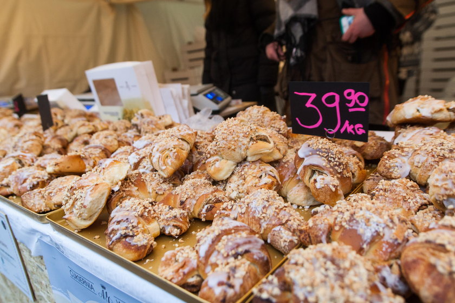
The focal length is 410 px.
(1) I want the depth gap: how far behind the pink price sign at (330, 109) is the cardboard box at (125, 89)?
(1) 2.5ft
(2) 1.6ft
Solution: 2
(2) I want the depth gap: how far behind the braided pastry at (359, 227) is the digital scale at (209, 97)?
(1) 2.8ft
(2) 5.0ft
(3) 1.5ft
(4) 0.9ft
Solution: 1
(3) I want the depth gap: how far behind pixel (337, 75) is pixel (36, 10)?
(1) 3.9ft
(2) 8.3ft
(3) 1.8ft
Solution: 3
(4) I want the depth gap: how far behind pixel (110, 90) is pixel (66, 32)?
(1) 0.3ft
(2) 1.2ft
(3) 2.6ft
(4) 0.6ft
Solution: 3
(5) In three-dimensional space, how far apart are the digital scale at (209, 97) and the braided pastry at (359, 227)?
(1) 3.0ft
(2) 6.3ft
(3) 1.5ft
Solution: 1
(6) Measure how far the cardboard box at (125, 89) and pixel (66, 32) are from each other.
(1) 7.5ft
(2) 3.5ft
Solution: 2
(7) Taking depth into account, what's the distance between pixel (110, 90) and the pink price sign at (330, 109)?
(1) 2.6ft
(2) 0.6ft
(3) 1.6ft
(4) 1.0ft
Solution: 1
